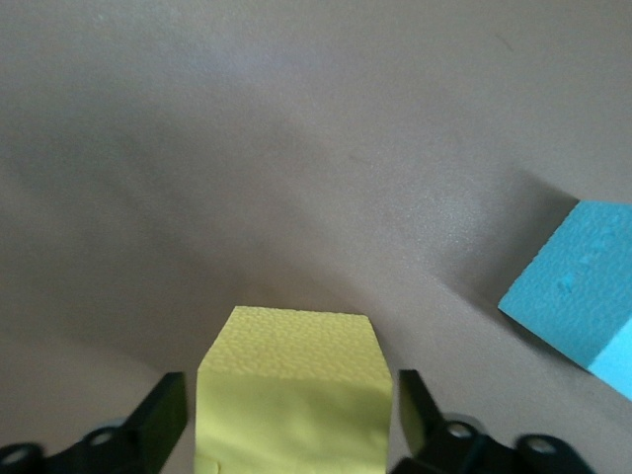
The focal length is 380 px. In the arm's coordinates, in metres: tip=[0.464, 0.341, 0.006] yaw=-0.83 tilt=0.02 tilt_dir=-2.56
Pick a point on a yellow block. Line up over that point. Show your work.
Yellow block: pixel (294, 384)
Going straight down, the gripper lands at: (293, 377)
Error right in the picture ~ 0.003 m
Error up in the picture ~ 0.023 m
Picture right, in the arm's axes = (cos(yaw), sin(yaw)) = (cos(-0.83), sin(-0.83)) = (0.675, -0.738)
Picture up, in the arm's axes = (-sin(yaw), cos(yaw)) = (0.738, 0.675)
Move = error right * picture right + error up * picture up = 0.003 * (0.675, -0.738) + 0.023 * (0.738, 0.675) = (0.019, 0.013) m
New position = tip + move = (0.464, 0.341) + (0.019, 0.013) = (0.483, 0.354) m
Distance to move = sqrt(0.019**2 + 0.013**2) = 0.023 m
Lined up to begin with (within 0.02 m)? 0.023 >= 0.02, so no
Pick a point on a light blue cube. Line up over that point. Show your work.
Light blue cube: pixel (571, 296)
Going straight down, the gripper lands at: (293, 377)
Error right in the picture ~ 0.103 m
Error up in the picture ~ 0.040 m
Picture right, in the arm's axes = (cos(yaw), sin(yaw)) = (cos(-0.83), sin(-0.83)) = (0.675, -0.738)
Picture up, in the arm's axes = (-sin(yaw), cos(yaw)) = (0.738, 0.675)
Move = error right * picture right + error up * picture up = 0.103 * (0.675, -0.738) + 0.040 * (0.738, 0.675) = (0.099, -0.049) m
New position = tip + move = (0.464, 0.341) + (0.099, -0.049) = (0.563, 0.292) m
Distance to move = sqrt(0.099**2 + (-0.049)**2) = 0.110 m
Lined up to begin with (within 0.02 m)? 0.110 >= 0.02, so no
